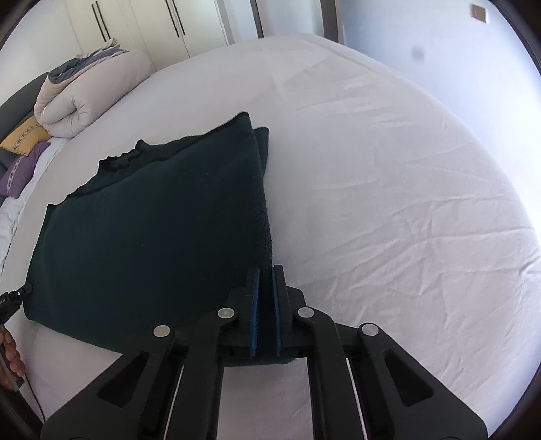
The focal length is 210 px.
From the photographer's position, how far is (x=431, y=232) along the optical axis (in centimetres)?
15.5

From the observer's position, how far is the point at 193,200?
0.176 meters

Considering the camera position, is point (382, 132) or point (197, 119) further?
point (197, 119)

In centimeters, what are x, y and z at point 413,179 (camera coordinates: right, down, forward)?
(16.4, -4.9, 19.4)

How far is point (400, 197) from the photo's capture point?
18.5 cm

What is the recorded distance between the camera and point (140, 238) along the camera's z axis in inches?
6.56

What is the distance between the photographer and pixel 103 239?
17.6cm

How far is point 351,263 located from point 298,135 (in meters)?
0.188

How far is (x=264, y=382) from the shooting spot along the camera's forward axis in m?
0.125

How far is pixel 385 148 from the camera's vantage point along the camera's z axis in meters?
0.226

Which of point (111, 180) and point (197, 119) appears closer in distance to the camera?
point (111, 180)

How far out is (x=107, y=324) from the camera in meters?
0.137

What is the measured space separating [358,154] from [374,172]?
3.5cm

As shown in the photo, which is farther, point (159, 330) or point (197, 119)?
point (197, 119)

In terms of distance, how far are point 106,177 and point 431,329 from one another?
463 mm

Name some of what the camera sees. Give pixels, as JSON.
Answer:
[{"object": "rolled grey duvet", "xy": [84, 91]}]

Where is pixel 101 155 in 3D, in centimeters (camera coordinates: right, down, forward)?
(-44.9, -18.0, 40.8)

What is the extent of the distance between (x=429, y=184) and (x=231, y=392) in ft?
0.930
